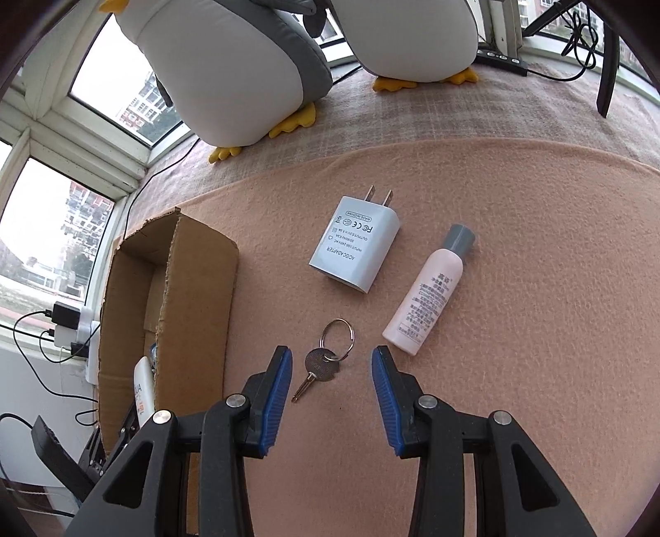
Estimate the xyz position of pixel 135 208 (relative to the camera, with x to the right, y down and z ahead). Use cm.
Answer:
(-41.2, -16.6, 39.9)

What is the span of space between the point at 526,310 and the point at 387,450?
10.8 cm

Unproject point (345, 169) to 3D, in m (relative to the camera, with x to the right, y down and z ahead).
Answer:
(0.010, -0.089, 0.178)

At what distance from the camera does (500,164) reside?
0.13m

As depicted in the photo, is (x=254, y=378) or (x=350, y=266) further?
(x=350, y=266)

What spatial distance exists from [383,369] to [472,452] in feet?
0.16

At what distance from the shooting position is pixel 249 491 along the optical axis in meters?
0.14

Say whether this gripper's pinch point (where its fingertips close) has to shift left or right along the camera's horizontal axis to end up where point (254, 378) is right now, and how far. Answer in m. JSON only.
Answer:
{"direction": "left", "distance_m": 0.031}

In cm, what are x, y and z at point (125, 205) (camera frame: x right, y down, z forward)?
(-48.1, -19.0, 43.0)

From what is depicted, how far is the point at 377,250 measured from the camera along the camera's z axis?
132 millimetres

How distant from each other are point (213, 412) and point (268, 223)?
0.16m

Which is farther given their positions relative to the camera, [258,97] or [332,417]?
[258,97]

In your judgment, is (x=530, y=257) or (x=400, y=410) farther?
(x=530, y=257)

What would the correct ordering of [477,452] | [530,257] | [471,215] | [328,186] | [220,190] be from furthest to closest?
[220,190] → [328,186] → [471,215] → [530,257] → [477,452]

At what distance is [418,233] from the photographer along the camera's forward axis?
143mm

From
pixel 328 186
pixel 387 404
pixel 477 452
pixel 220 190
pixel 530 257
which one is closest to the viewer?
pixel 477 452

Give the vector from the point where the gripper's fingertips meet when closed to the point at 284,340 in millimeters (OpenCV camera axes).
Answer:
(-32, -2, 34)

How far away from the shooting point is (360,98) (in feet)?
0.66

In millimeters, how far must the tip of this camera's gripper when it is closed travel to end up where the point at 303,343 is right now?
33

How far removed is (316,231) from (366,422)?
12.6 cm

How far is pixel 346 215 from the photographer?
5.51 inches

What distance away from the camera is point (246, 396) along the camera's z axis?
79mm

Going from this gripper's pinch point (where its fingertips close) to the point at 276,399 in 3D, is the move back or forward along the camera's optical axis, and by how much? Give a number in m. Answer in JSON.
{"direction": "back", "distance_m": 0.045}

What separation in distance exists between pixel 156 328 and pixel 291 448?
19.5cm

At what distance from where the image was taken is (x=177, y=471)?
0.165 ft

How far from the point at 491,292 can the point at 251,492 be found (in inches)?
8.48

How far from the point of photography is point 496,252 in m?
0.12
